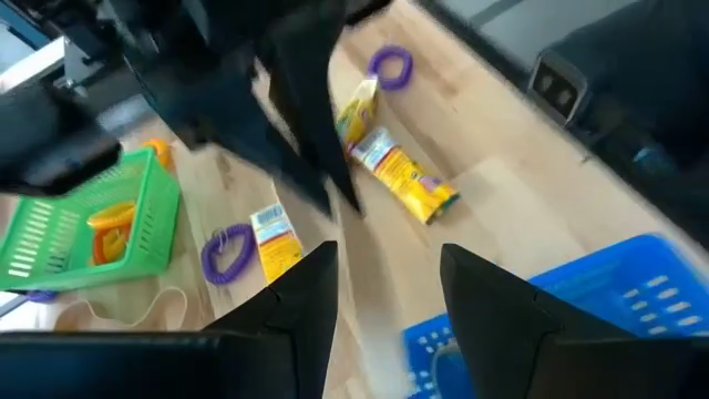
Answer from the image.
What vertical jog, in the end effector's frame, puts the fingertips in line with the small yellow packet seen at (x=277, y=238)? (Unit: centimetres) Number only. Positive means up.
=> -7
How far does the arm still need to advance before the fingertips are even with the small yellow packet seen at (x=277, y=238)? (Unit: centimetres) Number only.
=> 17
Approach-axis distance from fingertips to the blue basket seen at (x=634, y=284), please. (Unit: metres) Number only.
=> 0.08
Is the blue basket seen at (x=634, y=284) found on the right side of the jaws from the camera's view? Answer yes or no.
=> Yes.
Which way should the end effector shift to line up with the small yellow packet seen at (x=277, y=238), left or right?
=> left
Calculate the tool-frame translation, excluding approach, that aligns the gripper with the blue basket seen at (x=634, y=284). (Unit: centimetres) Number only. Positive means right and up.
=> (15, -6)
